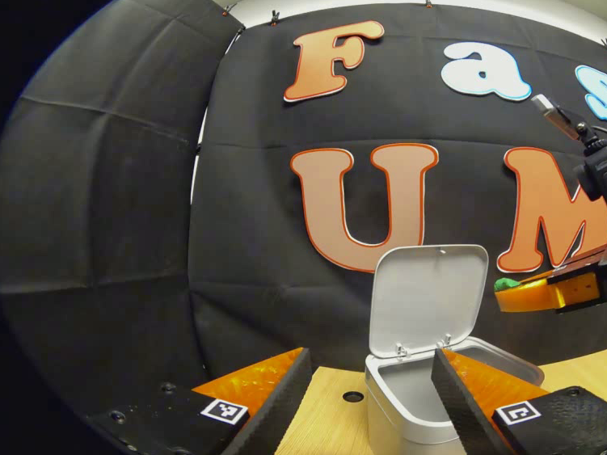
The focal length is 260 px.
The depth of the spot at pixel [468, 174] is 18 inches.
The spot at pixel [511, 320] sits 18 inches from the camera.
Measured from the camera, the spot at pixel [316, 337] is 27 inches away.
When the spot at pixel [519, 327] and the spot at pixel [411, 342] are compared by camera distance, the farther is the spot at pixel [519, 327].
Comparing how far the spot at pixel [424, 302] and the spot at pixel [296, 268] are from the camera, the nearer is the spot at pixel [424, 302].
